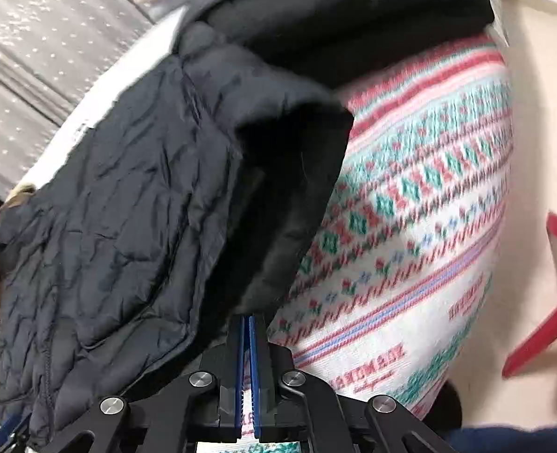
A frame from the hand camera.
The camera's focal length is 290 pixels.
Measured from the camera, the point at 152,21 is 238.4 centimetres away.
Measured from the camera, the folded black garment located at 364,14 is 17.6 centimetres away.
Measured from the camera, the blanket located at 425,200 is 14.2 centimetres away.
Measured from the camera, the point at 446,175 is 14.2 centimetres away.
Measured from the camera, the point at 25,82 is 161.0 centimetres away.
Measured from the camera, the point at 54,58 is 175.3 centimetres away.
